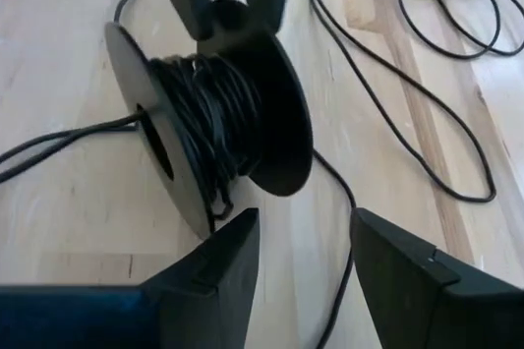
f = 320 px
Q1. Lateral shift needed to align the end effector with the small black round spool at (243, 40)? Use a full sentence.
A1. In the left-right direction, the small black round spool at (243, 40) is displaced from the claw by 1.9 cm to the left.

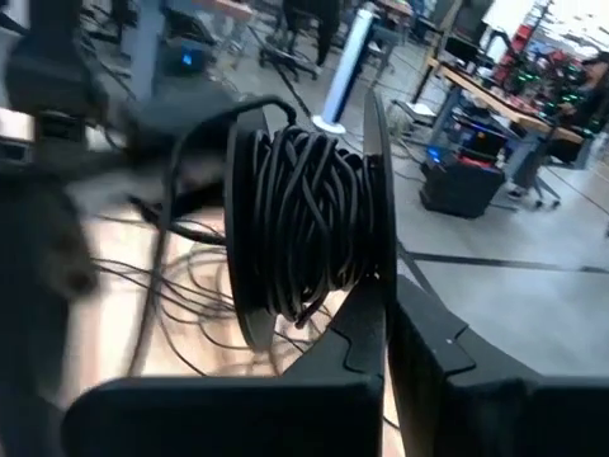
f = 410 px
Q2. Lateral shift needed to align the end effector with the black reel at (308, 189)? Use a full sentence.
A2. In the left-right direction, the black reel at (308, 189) is displaced from the claw by 1.9 cm to the left.

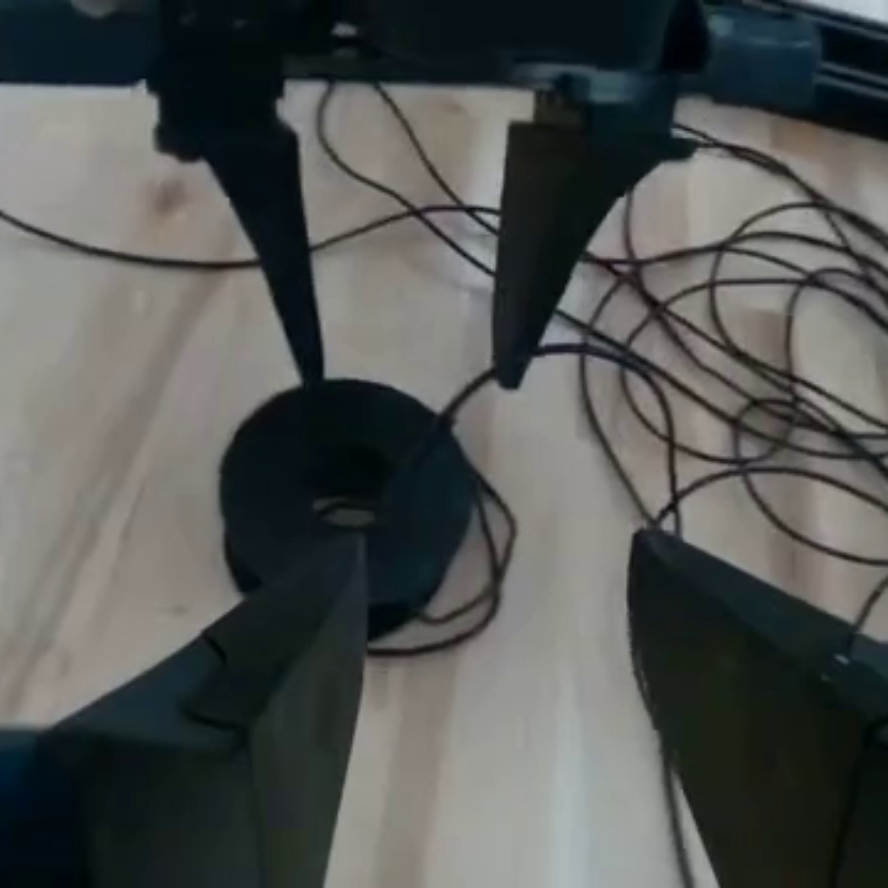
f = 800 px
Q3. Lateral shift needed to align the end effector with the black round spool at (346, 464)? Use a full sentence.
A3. In the left-right direction, the black round spool at (346, 464) is displaced from the claw by 3.3 cm to the left.

